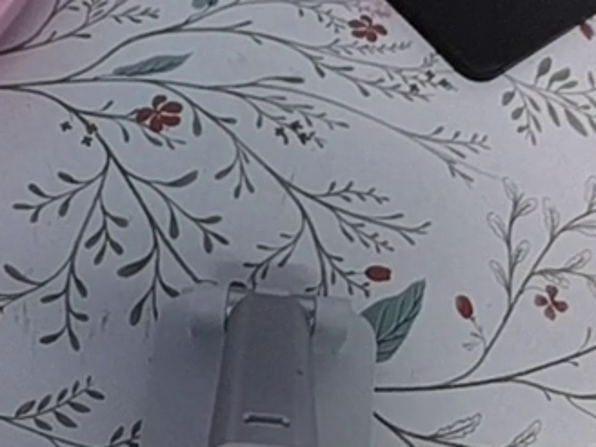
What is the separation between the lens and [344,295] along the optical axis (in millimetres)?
197

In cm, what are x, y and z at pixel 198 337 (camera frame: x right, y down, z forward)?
(-3.0, 3.4, 18.3)

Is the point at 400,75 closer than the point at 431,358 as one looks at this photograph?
No

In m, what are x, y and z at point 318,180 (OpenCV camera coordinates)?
(0.007, -0.015, 0.212)

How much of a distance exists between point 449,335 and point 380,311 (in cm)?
2.4

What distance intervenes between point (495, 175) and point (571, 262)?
4.3 centimetres

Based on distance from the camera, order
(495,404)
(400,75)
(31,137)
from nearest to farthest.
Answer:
(495,404), (31,137), (400,75)

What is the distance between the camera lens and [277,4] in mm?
242

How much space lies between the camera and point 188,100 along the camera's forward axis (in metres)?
0.220

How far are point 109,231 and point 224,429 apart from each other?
0.329 ft

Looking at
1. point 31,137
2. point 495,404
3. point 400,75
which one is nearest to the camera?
point 495,404

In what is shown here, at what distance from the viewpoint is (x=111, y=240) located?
19.6 centimetres

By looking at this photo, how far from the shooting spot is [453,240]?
20.8cm

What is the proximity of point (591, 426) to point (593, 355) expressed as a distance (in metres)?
0.025

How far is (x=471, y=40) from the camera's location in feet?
0.780

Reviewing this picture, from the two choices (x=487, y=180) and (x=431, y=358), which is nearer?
(x=431, y=358)

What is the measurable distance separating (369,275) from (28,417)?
11.7cm

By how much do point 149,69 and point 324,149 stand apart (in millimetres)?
72

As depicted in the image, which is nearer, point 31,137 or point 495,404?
point 495,404

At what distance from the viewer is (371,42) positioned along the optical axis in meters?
0.239

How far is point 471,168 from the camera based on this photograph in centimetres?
22.0

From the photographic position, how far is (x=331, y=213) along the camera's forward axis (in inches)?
8.18

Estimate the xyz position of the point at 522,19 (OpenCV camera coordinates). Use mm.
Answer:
(97, -87, 246)
